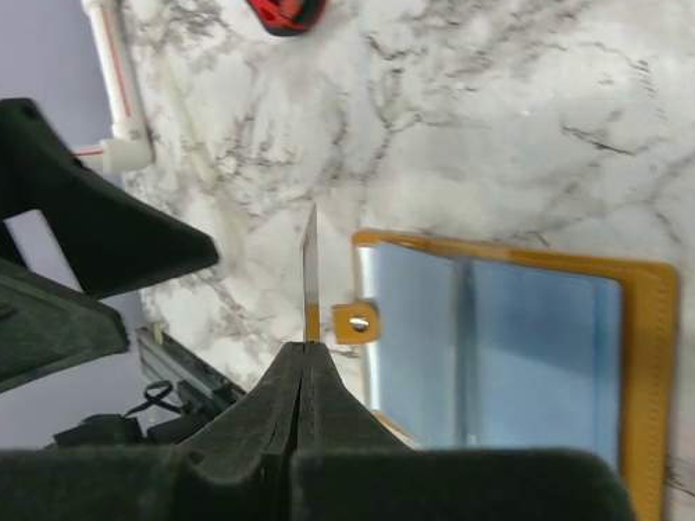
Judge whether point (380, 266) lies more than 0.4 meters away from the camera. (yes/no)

No.

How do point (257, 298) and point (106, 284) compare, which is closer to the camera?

Point (106, 284).

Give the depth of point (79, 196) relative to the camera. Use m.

0.240 meters.

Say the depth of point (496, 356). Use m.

0.215 meters.

